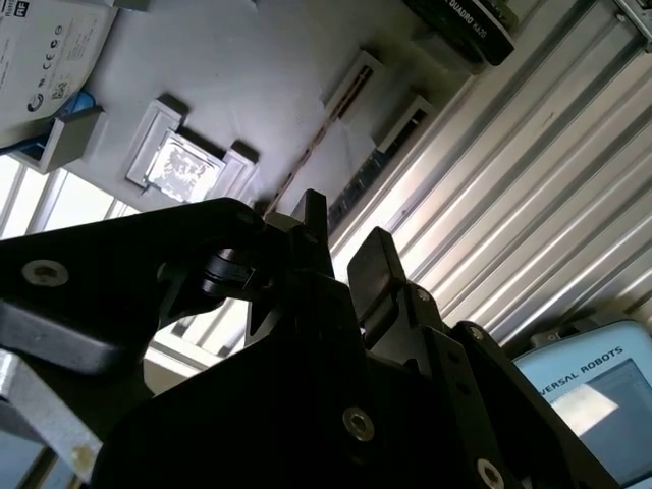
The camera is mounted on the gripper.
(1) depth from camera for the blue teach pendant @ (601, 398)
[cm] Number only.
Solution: 31.0
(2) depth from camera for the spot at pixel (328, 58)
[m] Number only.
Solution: 0.219
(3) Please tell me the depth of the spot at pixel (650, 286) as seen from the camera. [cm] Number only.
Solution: 30.2
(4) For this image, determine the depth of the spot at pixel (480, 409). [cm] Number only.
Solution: 7.8
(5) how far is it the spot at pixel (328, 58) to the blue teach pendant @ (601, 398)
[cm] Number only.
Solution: 32.1
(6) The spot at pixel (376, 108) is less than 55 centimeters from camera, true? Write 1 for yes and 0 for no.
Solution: 1
